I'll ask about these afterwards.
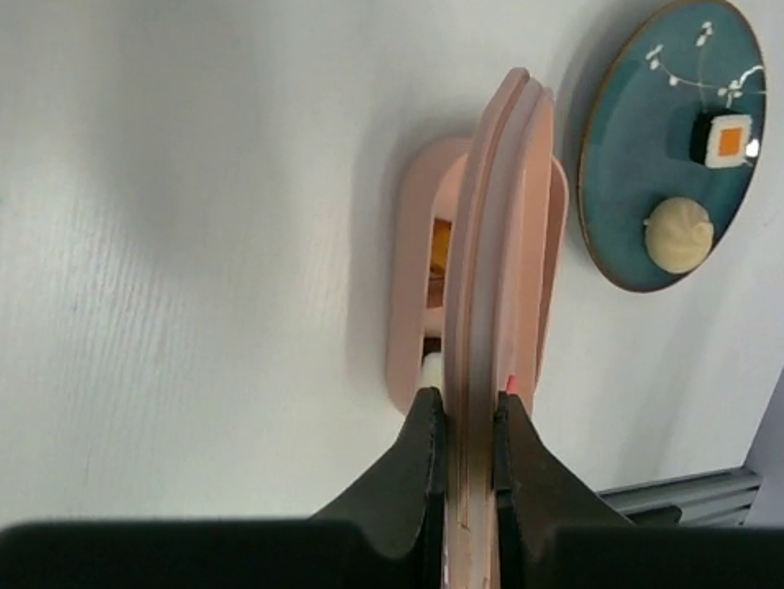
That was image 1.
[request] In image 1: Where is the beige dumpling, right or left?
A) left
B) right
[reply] B
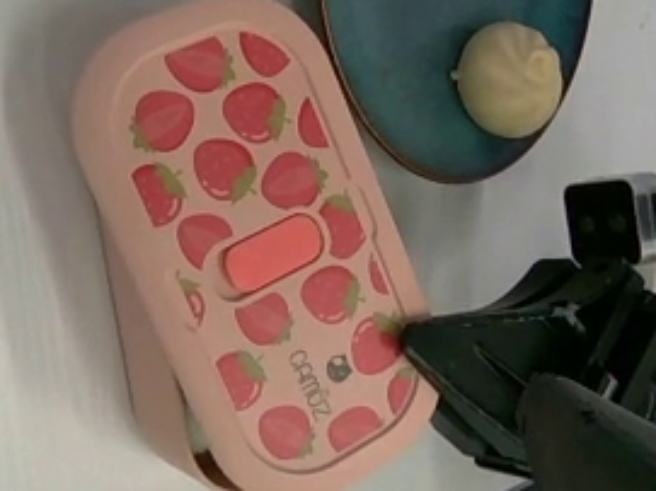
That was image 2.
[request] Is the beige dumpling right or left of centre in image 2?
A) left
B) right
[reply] B
